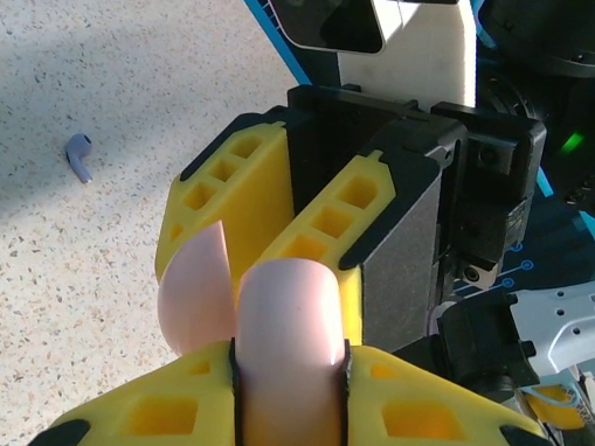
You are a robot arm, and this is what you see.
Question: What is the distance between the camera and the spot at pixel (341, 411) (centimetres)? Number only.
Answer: 7.7

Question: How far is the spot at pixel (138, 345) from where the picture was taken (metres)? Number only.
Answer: 0.280

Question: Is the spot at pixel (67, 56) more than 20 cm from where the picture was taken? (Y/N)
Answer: Y

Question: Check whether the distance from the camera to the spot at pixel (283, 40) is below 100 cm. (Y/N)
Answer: Y

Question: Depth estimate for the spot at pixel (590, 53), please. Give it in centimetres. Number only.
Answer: 16.9

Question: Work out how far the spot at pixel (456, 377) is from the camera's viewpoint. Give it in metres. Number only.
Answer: 0.415

